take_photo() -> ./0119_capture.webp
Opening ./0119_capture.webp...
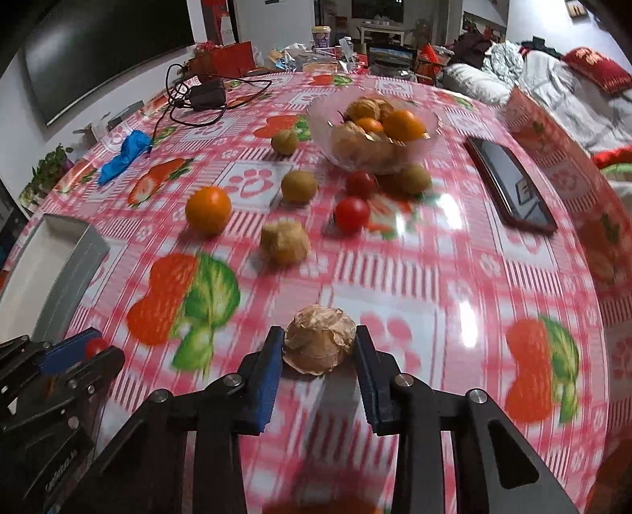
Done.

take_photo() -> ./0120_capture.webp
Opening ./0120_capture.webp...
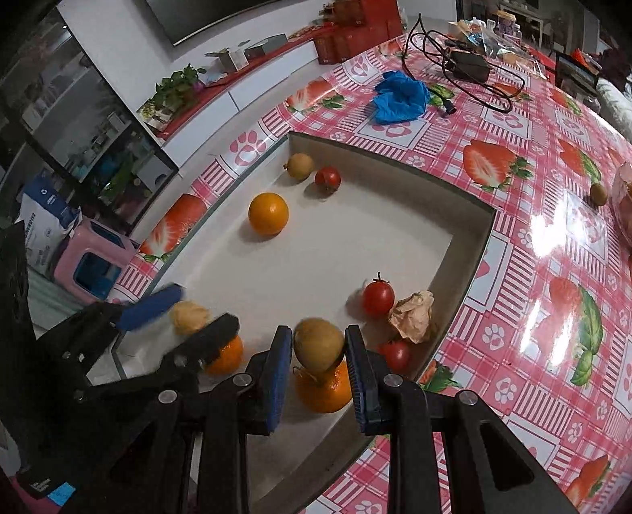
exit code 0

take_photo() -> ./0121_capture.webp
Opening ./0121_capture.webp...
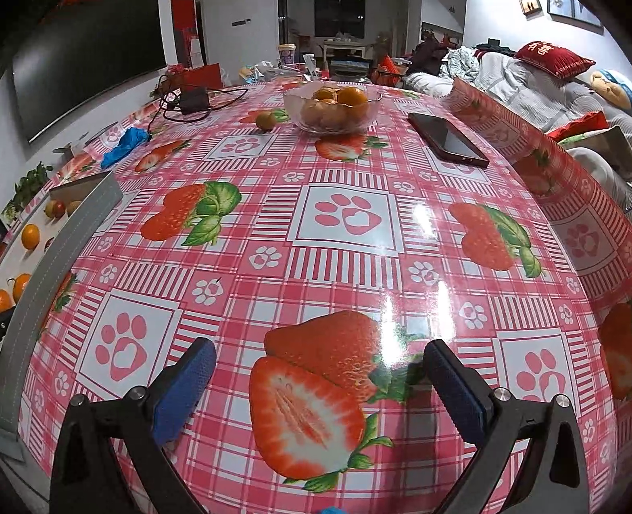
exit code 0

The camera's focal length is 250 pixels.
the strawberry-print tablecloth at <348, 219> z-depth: 0.17 metres
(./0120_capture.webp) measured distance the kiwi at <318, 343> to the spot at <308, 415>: 0.08 metres
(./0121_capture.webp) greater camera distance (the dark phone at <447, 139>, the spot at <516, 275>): The dark phone at <447, 139>
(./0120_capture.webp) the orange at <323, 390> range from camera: 0.12 metres
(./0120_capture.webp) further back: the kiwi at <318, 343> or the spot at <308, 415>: The spot at <308, 415>
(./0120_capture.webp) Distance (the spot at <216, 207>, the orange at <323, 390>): 0.18 metres
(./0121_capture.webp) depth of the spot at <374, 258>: 0.15 metres
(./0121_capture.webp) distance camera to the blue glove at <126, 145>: 0.30 metres
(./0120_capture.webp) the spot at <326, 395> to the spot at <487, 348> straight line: 0.11 metres
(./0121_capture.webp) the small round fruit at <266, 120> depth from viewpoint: 0.28 metres
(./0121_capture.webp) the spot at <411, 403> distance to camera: 0.09 metres
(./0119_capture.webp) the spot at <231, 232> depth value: 0.18 metres
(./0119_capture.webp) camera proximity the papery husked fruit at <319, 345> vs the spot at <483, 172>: The papery husked fruit at <319, 345>
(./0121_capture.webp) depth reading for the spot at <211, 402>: 0.09 metres
